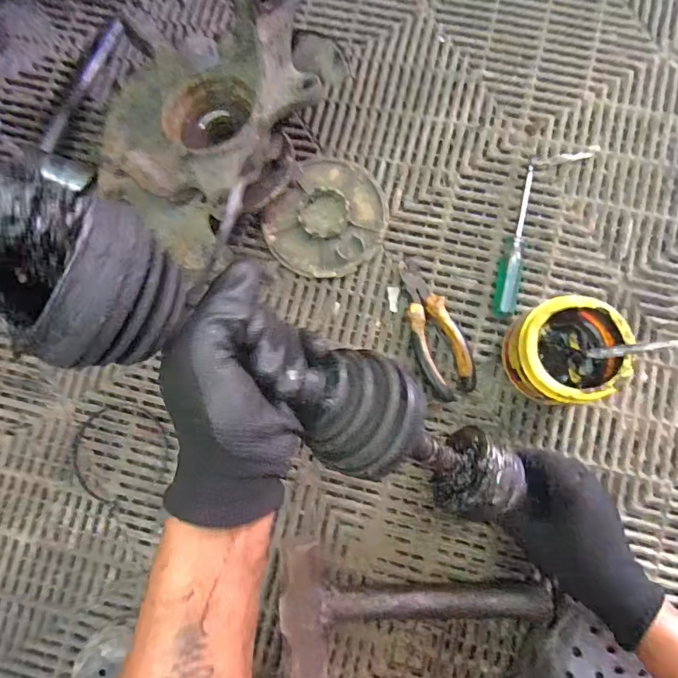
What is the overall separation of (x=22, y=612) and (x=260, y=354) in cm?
46.0

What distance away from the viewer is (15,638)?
1.577ft

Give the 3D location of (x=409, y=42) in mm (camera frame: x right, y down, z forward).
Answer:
(83, -349, 563)

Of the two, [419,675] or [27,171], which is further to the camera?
[27,171]

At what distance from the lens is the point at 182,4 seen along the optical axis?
57.7cm

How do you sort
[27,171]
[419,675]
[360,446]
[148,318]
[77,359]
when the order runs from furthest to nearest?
[27,171]
[419,675]
[360,446]
[148,318]
[77,359]

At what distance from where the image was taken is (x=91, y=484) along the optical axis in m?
0.51

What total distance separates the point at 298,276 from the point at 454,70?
0.30 meters

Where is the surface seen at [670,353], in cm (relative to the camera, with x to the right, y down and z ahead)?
(35.3, 1.6, 50.8)

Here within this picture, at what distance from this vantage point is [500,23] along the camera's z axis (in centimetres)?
55.9

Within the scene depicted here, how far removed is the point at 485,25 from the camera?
0.56 m

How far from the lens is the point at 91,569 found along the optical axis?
492 millimetres

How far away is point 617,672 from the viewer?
0.42 meters

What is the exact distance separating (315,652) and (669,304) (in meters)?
0.51

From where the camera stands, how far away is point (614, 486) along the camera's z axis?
1.607 feet

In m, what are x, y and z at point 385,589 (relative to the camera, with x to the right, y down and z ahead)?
(0.048, 0.259, 0.486)

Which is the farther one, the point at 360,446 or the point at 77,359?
the point at 360,446

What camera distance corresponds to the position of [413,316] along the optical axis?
50.2 cm

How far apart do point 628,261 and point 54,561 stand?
69.9cm

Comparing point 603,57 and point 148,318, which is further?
point 603,57

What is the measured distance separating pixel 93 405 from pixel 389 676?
0.42 metres

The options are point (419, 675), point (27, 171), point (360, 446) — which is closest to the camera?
point (360, 446)

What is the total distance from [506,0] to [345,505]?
607 millimetres
